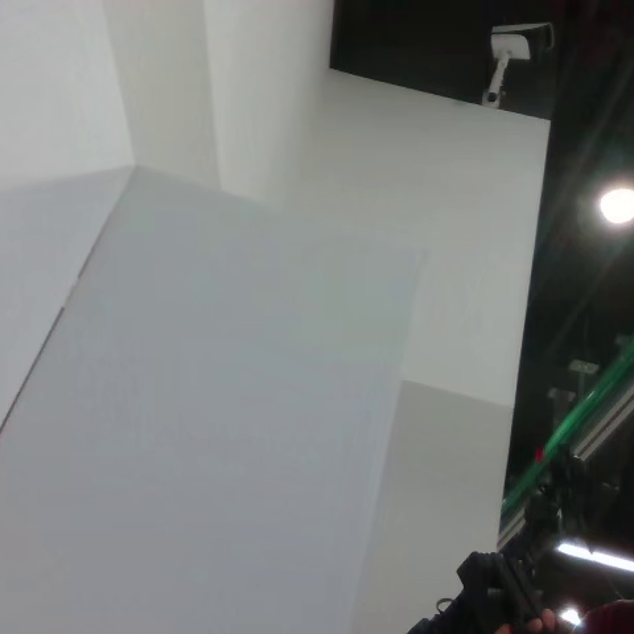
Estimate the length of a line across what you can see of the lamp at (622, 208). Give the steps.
Actual span ≈ 16.8 cm
Edge pixels: (622, 188), (622, 223)
Span in the image = 223 − 188 = 35 px
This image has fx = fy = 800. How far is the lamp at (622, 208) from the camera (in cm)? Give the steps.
Distance from the camera = focal length × actual span ÷ span in the image = 800 × 16.8 ÷ 35 = 384.0 cm
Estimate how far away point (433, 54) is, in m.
2.742
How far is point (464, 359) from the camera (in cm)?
222.5
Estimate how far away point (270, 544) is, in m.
0.832
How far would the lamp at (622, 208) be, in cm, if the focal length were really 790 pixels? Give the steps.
Distance from the camera = focal length × actual span ÷ span in the image = 790 × 16.8 ÷ 35 = 379.2 cm
